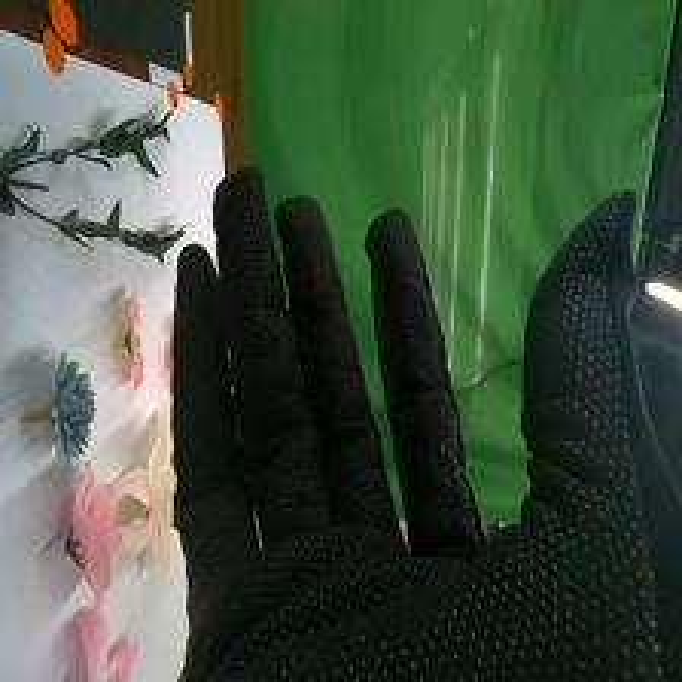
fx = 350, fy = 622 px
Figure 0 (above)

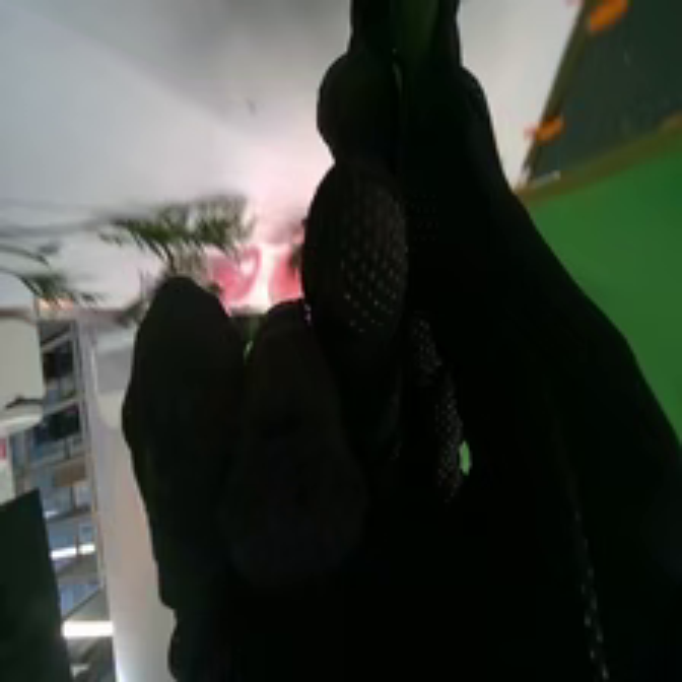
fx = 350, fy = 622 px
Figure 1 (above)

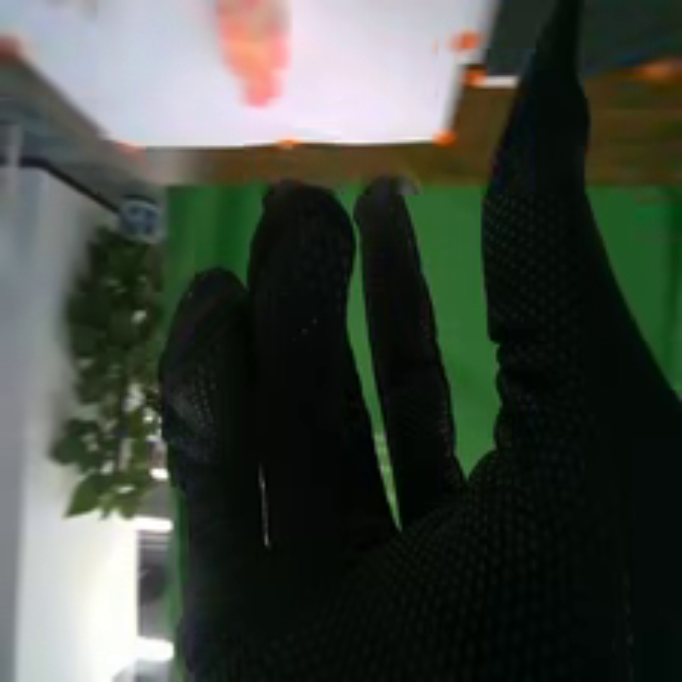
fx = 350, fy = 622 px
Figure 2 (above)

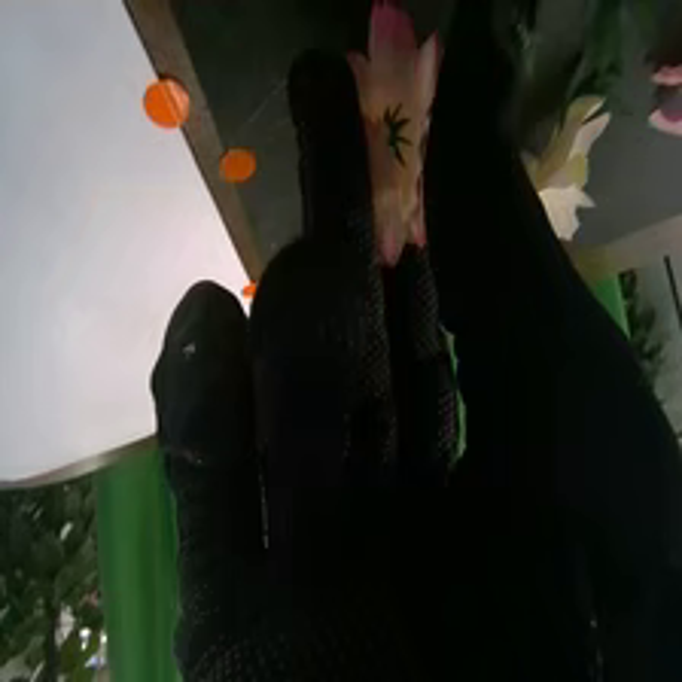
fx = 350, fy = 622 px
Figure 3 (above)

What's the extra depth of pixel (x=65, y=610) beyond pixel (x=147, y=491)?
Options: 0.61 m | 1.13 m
1.13 m
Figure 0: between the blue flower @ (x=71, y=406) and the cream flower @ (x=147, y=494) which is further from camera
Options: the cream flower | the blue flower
the cream flower
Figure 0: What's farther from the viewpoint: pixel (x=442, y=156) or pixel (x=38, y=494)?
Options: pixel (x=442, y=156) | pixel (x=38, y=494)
pixel (x=442, y=156)
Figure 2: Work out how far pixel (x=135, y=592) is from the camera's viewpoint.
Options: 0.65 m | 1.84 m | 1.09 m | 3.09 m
3.09 m
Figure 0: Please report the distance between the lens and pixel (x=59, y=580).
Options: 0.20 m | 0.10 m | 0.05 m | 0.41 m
0.20 m
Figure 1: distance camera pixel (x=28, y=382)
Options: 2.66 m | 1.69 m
1.69 m
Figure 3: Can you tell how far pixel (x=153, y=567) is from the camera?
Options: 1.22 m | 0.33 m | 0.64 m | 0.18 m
1.22 m
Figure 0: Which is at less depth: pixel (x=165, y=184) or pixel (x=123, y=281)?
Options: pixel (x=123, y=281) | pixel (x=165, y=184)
pixel (x=123, y=281)
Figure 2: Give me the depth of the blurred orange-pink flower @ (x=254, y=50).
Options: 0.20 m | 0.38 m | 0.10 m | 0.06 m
0.20 m
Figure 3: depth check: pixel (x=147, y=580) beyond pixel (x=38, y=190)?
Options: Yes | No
Yes
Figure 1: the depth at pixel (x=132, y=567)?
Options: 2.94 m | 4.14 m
2.94 m
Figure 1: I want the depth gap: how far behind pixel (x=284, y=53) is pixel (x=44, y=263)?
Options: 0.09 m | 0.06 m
0.06 m
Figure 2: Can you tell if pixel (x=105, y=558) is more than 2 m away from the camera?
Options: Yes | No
Yes
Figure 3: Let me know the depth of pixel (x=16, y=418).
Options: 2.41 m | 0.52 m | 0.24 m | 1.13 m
0.24 m
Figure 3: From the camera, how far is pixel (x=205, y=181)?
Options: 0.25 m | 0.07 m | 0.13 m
0.13 m
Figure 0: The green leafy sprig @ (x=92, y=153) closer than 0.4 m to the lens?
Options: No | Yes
Yes
